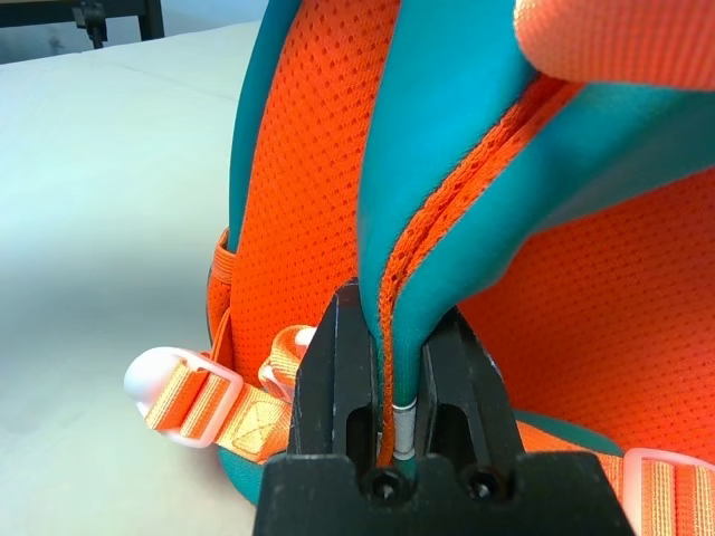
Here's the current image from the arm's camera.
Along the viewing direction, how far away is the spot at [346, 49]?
I'd estimate 0.113 metres.

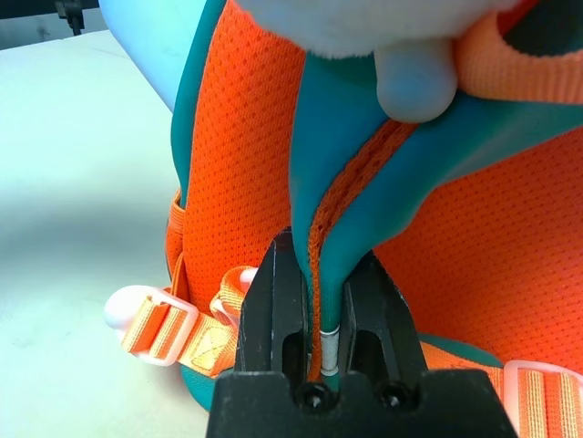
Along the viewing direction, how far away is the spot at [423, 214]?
I'd estimate 0.122 metres.

